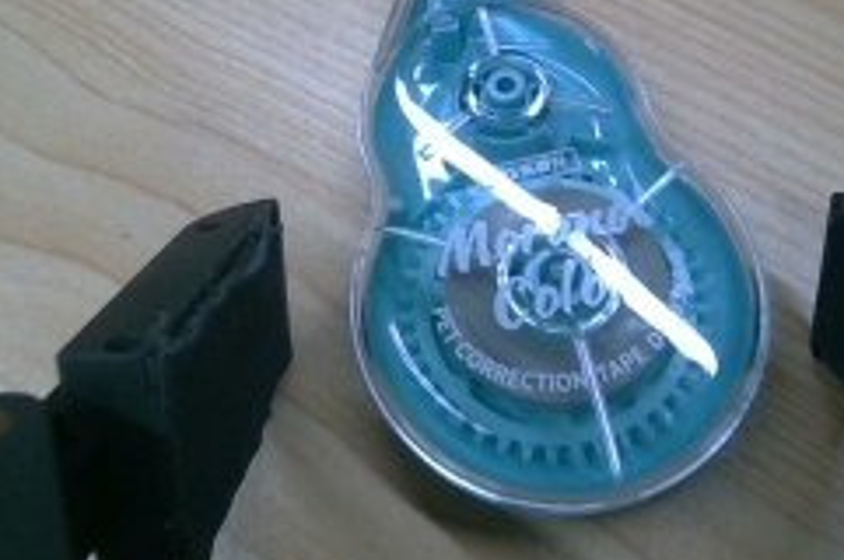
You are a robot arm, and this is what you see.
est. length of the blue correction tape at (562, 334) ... 6.9 cm.
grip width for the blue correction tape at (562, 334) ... 4.9 cm.
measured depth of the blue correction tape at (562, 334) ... 9.0 cm.
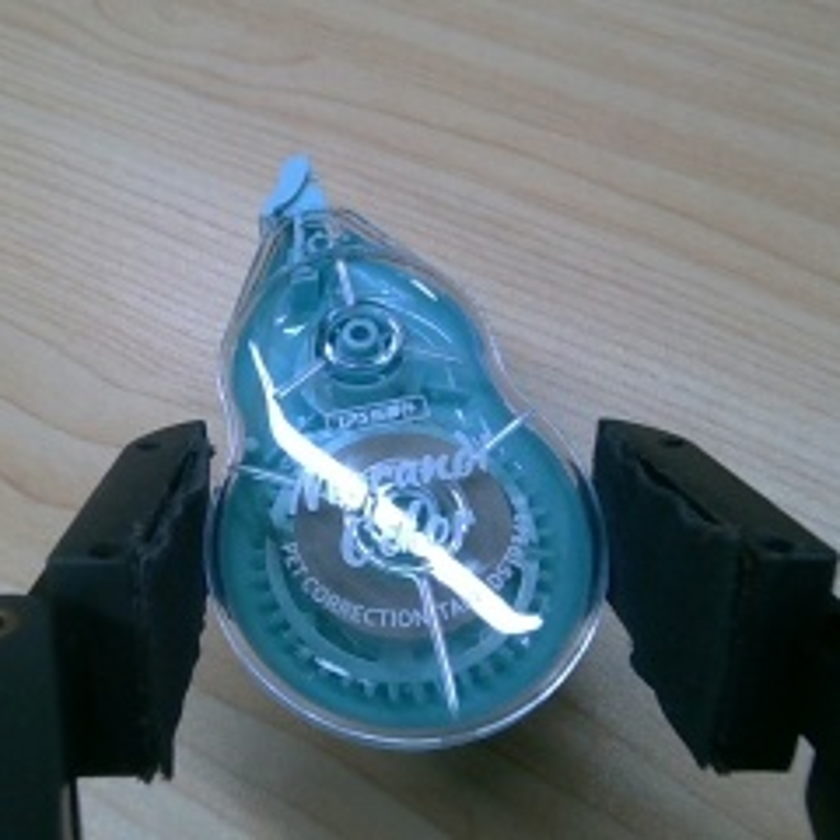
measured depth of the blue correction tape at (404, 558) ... 7.9 cm.
